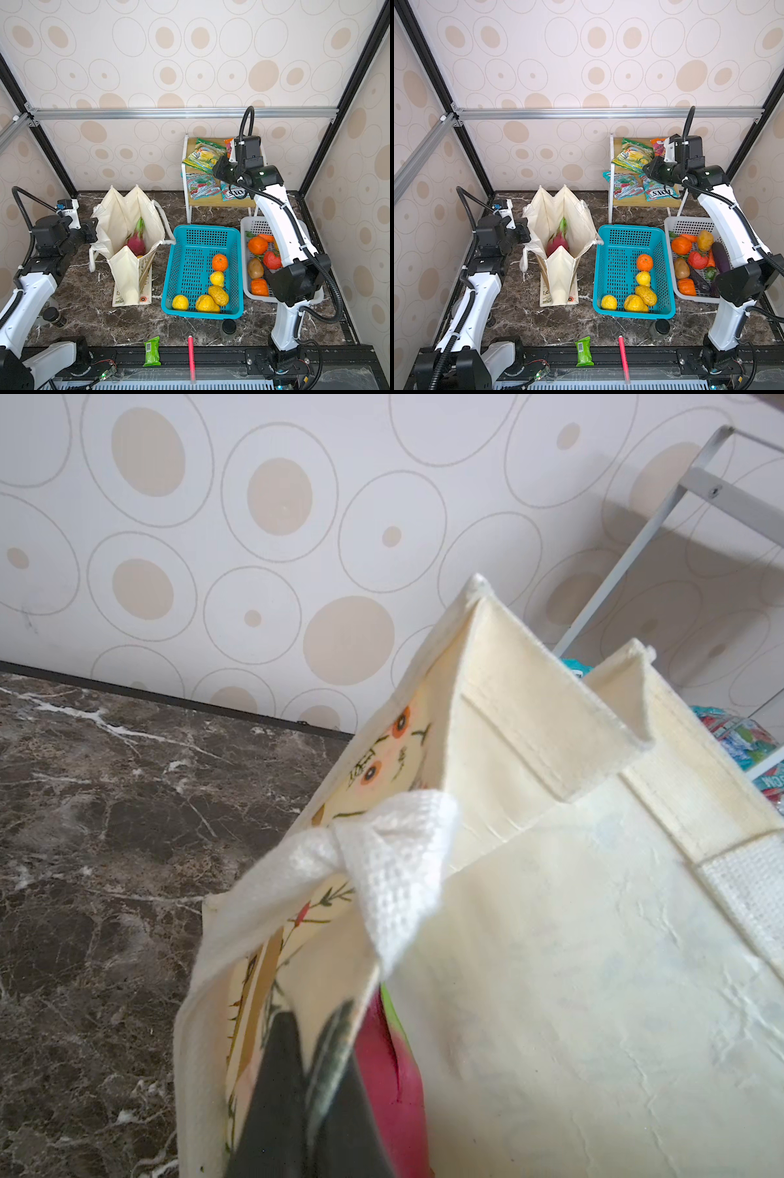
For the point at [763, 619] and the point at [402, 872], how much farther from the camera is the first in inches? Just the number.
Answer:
21.0
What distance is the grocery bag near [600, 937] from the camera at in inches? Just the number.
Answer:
9.0
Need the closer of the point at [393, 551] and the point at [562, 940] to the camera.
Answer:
point at [562, 940]
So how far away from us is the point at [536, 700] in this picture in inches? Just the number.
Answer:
5.8
